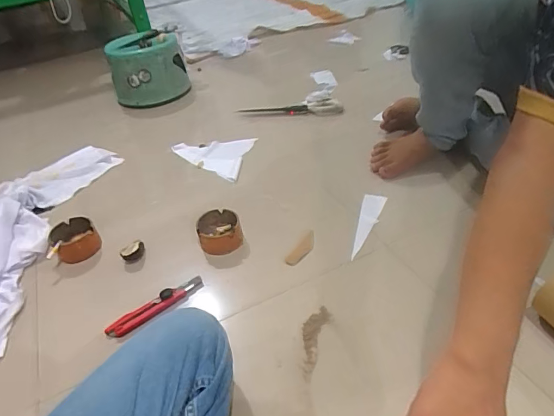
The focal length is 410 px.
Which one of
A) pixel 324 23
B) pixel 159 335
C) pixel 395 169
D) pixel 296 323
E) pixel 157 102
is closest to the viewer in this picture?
pixel 159 335

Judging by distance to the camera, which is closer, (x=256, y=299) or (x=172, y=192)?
(x=256, y=299)

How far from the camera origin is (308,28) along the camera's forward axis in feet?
6.903

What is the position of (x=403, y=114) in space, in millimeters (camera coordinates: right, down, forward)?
(322, -238, 1043)

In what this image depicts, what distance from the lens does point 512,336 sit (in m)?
0.374

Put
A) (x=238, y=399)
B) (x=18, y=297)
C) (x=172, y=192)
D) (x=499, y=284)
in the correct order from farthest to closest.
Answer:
(x=172, y=192) → (x=18, y=297) → (x=238, y=399) → (x=499, y=284)

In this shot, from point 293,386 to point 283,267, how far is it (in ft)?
0.730

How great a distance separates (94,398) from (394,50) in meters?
1.510

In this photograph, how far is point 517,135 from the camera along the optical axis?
45.5 cm

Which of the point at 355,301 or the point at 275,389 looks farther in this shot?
the point at 355,301

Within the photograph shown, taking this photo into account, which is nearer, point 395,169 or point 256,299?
point 256,299

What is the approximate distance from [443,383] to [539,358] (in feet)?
0.818

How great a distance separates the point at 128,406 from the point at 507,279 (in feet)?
1.313

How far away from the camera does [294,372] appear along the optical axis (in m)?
0.575

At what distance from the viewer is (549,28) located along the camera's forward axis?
1.635 feet

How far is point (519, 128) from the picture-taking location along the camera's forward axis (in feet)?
1.503

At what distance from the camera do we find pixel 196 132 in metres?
1.379

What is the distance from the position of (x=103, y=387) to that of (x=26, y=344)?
32.9cm

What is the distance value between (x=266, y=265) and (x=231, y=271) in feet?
0.218

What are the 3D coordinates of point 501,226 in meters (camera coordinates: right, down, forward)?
(0.228, 0.019, 0.416)

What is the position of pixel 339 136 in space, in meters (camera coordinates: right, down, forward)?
(0.174, -0.200, 1.147)

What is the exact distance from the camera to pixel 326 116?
1.210 metres

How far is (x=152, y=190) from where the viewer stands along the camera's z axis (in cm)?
173.3
